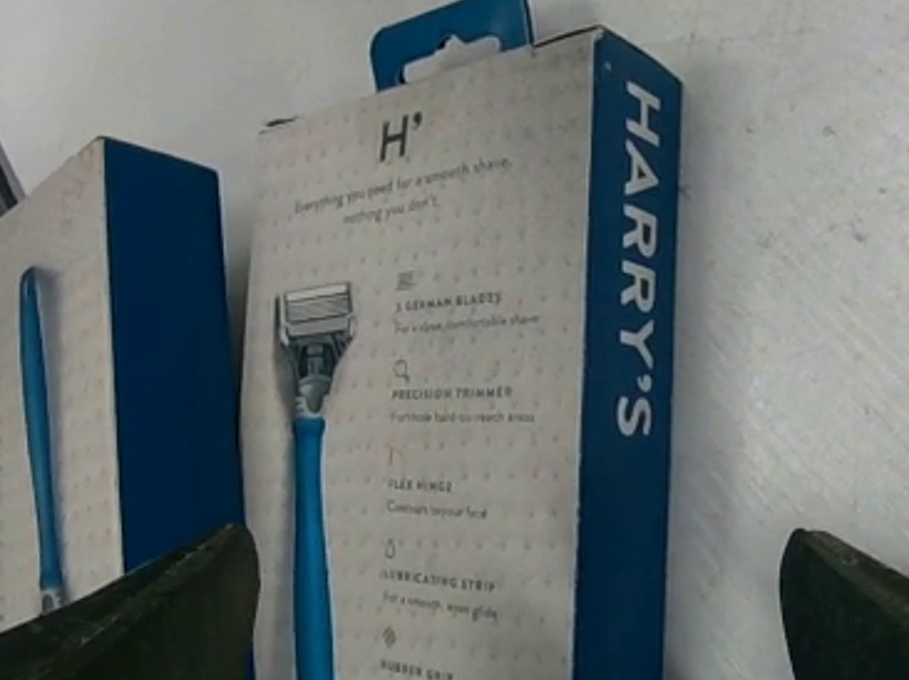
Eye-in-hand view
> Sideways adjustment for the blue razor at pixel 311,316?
4.7cm to the left
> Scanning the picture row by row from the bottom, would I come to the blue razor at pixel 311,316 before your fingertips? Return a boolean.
false
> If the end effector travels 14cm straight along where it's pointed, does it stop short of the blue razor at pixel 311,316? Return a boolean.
false
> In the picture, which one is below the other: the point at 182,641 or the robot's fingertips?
the point at 182,641
